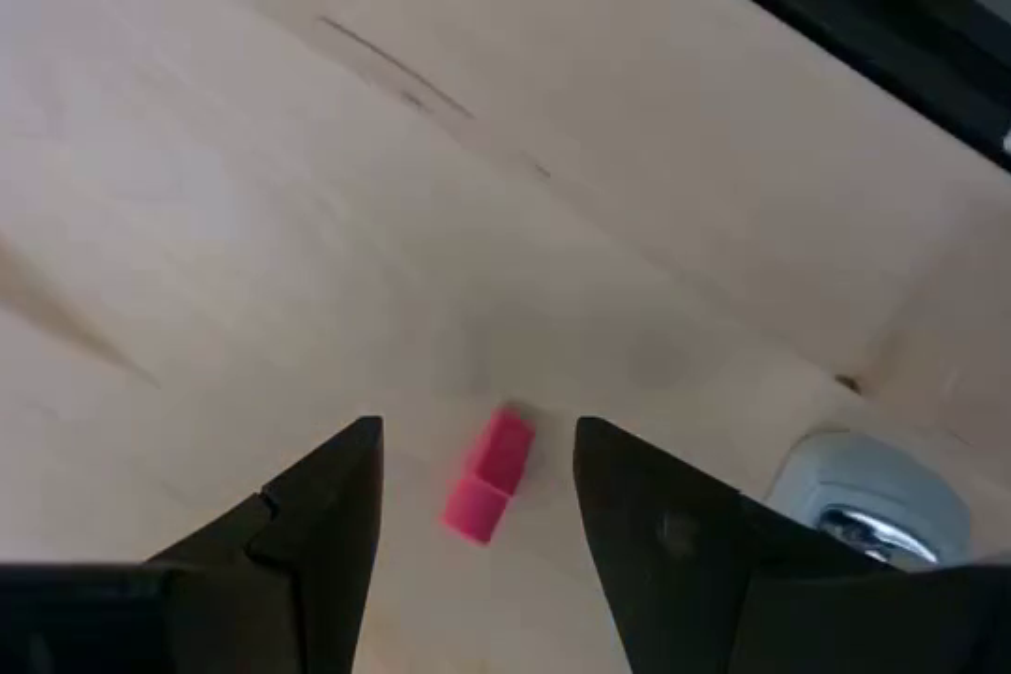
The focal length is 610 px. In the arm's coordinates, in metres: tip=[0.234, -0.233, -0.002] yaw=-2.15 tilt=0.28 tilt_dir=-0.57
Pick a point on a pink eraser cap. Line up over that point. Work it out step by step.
Pink eraser cap: pixel (474, 512)
Going straight down, the gripper lands at: (484, 430)
Gap right in the picture: about -0.002 m
Gap up in the picture: about -0.017 m
Picture right, in the arm's axes = (cos(yaw), sin(yaw)) = (cos(-2.15), sin(-2.15)) = (-0.547, -0.837)
Picture up, in the arm's axes = (-sin(yaw), cos(yaw)) = (0.837, -0.547)
Move = gap right * picture right + gap up * picture up = -0.002 * (-0.547, -0.837) + (-0.017) * (0.837, -0.547) = (-0.013, 0.011) m
New position = tip + move = (0.234, -0.233) + (-0.013, 0.011) = (0.221, -0.222) m
Distance to move = sqrt((-0.013)^2 + 0.011^2) = 0.017 m
Lined up already (within 0.02 m)? 0.017 < 0.02, so yes
